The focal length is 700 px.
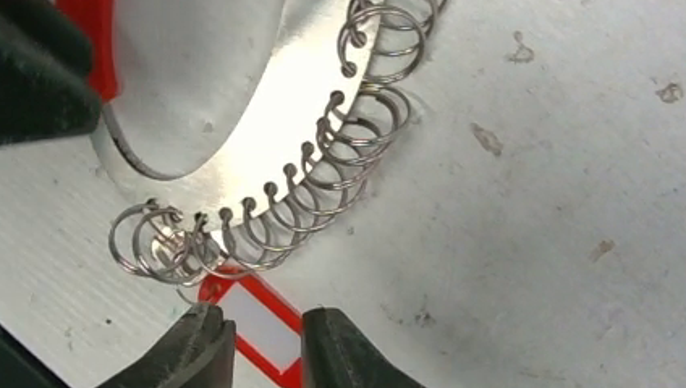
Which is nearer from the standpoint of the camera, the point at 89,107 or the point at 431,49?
the point at 89,107

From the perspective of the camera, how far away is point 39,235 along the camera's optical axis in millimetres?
224

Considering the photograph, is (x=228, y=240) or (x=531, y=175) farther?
(x=228, y=240)

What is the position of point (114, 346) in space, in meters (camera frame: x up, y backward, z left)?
(-0.051, -0.228, 0.077)

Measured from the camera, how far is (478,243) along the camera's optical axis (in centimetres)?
19.8

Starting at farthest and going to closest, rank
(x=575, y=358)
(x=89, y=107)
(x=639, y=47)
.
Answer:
(x=575, y=358)
(x=639, y=47)
(x=89, y=107)

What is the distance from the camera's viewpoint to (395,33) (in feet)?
0.620

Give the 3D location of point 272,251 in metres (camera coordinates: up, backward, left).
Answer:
(-0.017, -0.209, 0.021)

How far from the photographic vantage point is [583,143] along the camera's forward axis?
0.187 metres

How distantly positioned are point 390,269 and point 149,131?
8.2 centimetres

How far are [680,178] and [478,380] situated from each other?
7.7cm

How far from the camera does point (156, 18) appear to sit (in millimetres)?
200

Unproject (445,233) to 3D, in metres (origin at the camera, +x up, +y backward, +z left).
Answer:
(-0.011, -0.199, -0.028)

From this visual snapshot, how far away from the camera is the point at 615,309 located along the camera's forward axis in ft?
0.639

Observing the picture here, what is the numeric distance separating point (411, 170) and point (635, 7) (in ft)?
0.219

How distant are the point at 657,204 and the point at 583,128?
2.7cm

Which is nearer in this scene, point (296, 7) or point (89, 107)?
point (89, 107)

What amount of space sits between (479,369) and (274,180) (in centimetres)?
8.1

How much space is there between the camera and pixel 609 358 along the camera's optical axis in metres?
0.198

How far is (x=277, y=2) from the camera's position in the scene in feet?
0.633

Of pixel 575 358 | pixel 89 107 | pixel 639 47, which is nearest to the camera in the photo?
pixel 89 107

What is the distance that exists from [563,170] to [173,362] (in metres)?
0.125

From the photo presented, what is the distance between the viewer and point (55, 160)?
216 mm
